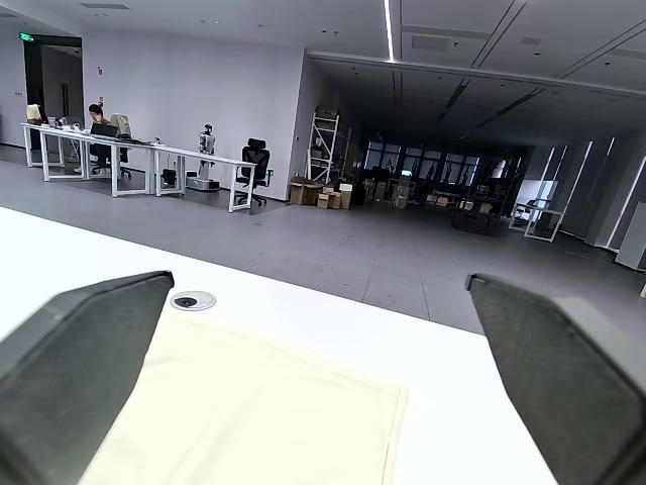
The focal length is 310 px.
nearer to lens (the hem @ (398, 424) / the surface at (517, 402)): The surface at (517, 402)
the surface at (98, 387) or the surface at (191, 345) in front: The surface at (98, 387)
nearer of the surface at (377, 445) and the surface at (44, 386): The surface at (44, 386)
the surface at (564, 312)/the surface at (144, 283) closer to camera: The surface at (564, 312)
